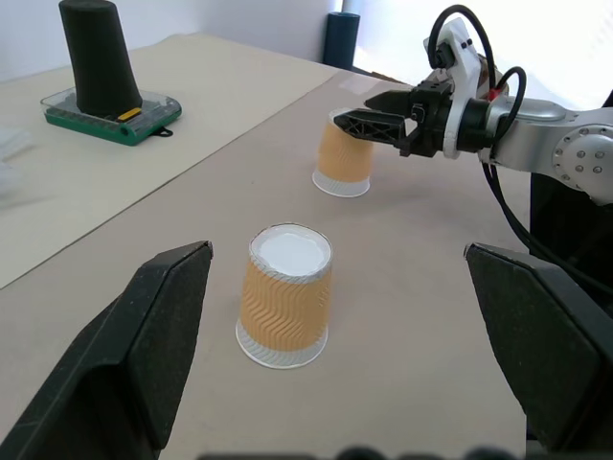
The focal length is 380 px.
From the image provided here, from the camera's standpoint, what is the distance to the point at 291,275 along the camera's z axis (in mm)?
221

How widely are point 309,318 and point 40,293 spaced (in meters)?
0.214

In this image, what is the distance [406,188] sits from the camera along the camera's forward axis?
46.6 cm

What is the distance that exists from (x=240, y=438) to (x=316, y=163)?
342 mm

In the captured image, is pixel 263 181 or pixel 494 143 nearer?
pixel 494 143

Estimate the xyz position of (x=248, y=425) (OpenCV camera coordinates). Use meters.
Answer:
(-0.035, 0.120, 0.232)

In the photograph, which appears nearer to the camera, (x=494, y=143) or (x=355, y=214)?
(x=494, y=143)

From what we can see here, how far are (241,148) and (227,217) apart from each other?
0.493 ft

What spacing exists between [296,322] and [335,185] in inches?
8.90

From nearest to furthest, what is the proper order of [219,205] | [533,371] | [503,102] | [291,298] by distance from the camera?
1. [533,371]
2. [291,298]
3. [503,102]
4. [219,205]

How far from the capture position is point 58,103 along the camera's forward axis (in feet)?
1.614

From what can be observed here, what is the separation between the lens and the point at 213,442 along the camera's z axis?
8.75 inches

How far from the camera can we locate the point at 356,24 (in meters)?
1.342

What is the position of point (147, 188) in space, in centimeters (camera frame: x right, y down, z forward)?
(-17.1, -4.8, 41.0)

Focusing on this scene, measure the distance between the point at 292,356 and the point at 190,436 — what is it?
0.078 metres

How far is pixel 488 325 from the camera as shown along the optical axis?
0.300 feet

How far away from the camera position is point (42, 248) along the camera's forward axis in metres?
0.326

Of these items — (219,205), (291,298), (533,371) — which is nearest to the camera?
(533,371)

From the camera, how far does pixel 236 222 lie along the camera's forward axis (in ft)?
1.249

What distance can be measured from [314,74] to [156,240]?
56.8 centimetres

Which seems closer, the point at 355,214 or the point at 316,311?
the point at 316,311

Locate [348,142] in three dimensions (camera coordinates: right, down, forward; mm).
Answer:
(46, -97, 408)

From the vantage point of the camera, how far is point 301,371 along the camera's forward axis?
26.3cm
